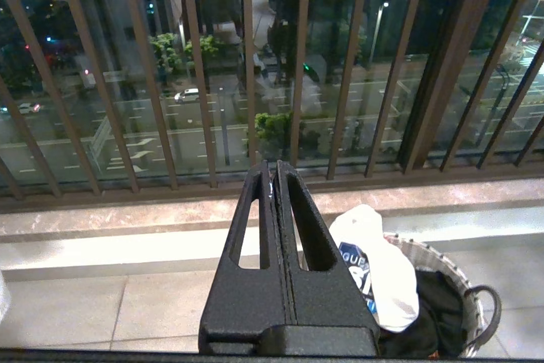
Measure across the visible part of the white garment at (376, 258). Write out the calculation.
Actual span: about 28.8 cm
Edges: (350, 209), (410, 323)
Span in the image = sqrt((410 - 350)^2 + (323 - 209)^2) = 129 px
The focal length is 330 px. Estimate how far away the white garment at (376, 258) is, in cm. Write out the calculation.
Distance = focal length * actual span / span in the image = 330 * 28.8 / 129 = 73.7 cm
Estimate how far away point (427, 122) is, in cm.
96.1
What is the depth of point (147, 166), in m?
1.056
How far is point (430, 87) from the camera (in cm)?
89.7
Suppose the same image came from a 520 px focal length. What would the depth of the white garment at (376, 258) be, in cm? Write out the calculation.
Distance = focal length * actual span / span in the image = 520 * 28.8 / 129 = 116.1 cm
